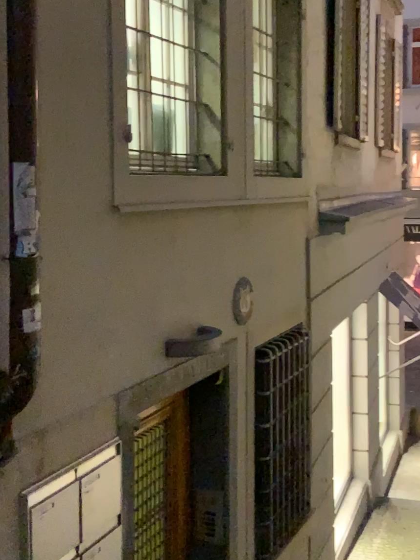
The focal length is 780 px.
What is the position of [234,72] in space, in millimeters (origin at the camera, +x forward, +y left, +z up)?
(4506, -145, 1226)

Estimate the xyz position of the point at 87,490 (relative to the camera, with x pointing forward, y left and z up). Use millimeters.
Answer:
(3215, 489, -841)

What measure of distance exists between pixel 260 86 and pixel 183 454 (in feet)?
7.55

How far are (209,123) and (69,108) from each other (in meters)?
1.46

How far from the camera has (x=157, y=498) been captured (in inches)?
167

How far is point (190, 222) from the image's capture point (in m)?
4.00

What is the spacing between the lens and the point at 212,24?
4.30 m

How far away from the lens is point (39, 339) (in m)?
2.93

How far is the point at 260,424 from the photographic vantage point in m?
5.01

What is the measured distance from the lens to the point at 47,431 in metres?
2.97

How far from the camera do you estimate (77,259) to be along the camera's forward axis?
309cm

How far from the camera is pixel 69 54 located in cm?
296

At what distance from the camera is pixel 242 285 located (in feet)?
15.2

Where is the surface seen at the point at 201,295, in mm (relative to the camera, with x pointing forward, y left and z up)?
(4145, 44, -83)
